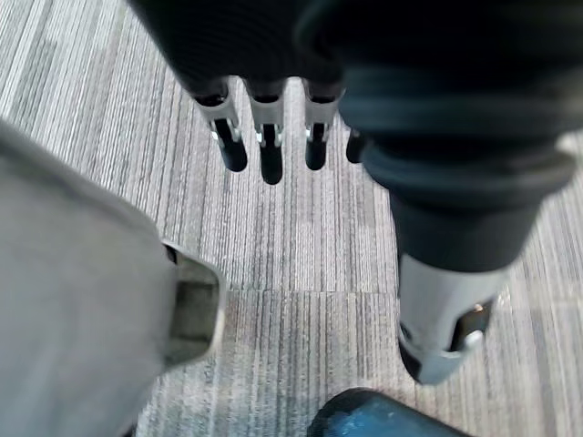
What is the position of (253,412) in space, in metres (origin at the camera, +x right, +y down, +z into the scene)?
(-0.058, 0.234, 0.345)

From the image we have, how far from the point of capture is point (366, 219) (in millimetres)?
455

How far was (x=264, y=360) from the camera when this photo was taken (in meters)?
0.362

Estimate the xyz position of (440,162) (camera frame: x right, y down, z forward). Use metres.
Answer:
(0.025, -0.011, 0.049)

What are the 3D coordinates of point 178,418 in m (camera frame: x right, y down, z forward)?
(-0.143, 0.226, 0.323)

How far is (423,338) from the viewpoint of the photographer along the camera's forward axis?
0.071 meters

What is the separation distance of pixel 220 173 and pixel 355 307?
0.283 m

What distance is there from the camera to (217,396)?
0.339m

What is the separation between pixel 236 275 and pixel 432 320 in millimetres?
335

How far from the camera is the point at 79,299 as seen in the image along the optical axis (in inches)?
4.68

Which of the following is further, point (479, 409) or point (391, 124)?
point (479, 409)

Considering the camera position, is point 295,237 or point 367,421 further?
point 295,237

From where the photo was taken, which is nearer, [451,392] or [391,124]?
[391,124]

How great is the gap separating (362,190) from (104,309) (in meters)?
0.405

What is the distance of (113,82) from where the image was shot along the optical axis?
397 mm

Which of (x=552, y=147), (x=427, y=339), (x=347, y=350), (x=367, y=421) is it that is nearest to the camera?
(x=552, y=147)

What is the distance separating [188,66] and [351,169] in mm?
414

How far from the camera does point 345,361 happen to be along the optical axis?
390 mm

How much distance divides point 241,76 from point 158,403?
0.379 metres

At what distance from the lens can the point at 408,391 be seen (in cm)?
40.6

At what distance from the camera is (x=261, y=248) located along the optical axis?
0.394 metres

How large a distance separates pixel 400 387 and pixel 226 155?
415 mm

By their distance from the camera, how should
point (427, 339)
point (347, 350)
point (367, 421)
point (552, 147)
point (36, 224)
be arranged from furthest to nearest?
point (347, 350)
point (367, 421)
point (36, 224)
point (427, 339)
point (552, 147)
